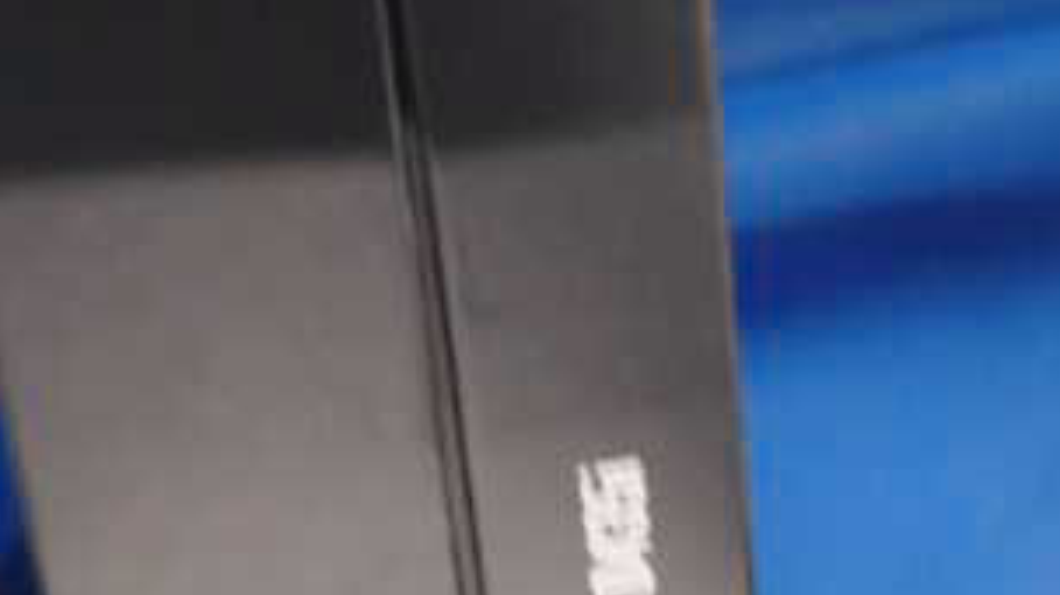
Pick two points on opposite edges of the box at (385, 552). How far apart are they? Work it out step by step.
Physical span ≈ 5.2 cm
Edges: (48, 579), (745, 525)
Apparent span = √((745 − 48)² + (579 − 525)²) = 699 px
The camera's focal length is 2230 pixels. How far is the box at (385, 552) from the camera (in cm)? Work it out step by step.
Depth = focal length × physical span / apparent span = 2230 × 5.2 / 699 = 16.6 cm
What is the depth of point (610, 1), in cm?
15.1
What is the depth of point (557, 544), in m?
0.166
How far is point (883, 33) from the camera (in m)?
0.251
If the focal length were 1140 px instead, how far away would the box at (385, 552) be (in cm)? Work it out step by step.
Depth = focal length × physical span / apparent span = 1140 × 5.2 / 699 = 8.5 cm
